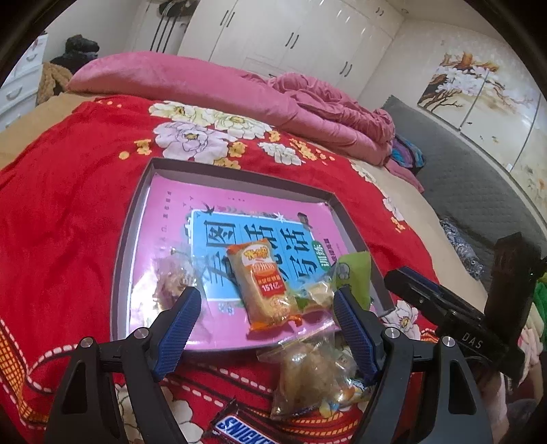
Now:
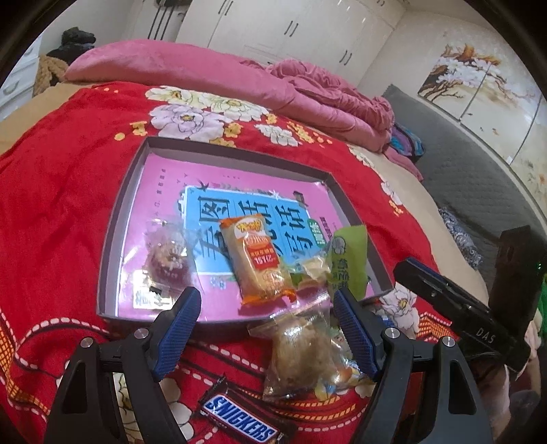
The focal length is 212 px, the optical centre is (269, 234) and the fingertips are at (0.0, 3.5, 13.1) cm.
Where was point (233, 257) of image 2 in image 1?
[240, 283]
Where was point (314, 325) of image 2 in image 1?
[320, 350]
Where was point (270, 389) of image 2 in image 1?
[278, 409]
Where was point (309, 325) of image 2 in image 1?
[315, 351]
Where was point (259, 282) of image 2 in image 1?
[267, 309]
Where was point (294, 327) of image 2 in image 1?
[301, 353]
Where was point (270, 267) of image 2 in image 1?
[277, 294]
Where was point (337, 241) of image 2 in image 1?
[342, 267]
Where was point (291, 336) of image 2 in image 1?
[298, 362]
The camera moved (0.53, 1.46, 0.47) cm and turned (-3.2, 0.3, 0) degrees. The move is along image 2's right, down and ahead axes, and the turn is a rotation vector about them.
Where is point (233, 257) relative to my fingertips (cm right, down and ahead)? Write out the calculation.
In image 1: (240, 283)
Lens distortion: too large to triangulate
Estimated depth: about 18.8 cm
Right of the camera = (x - centre x) * depth / focal length = (233 - 269) * 18.8 / 212 = -3.2 cm
Down from the camera = (y - centre y) * depth / focal length = (257 - 234) * 18.8 / 212 = 2.0 cm
Offset = (right, down, depth) - fingertips = (-3.2, 2.0, 18.8) - (0.0, 3.5, 13.1) = (-3.2, -1.5, 5.7) cm
Between the fingers? no
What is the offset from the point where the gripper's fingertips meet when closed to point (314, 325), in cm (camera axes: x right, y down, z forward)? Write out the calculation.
In image 1: (320, 350)
Lens distortion: too large to triangulate
Estimated depth: about 13.8 cm
Right of the camera: about 3.2 cm
Down from the camera: about 6.5 cm
Offset = (right, down, depth) - fingertips = (3.2, 6.5, 13.8) - (0.0, 3.5, 13.1) = (3.2, 3.0, 0.7) cm
Between the fingers? no
